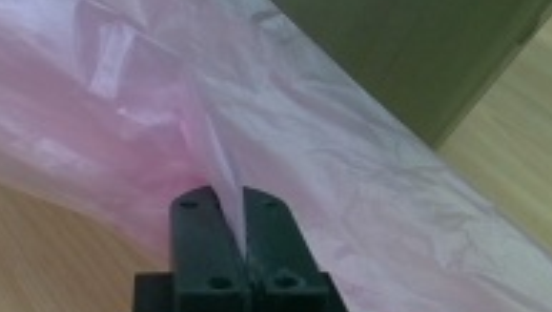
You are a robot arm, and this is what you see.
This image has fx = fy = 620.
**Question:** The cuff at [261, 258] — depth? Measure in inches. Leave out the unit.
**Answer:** no cuff in this image

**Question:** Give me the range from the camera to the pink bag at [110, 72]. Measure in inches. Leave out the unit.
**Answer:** 4.9

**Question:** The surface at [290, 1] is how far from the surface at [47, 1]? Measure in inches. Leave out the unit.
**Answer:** 4.0

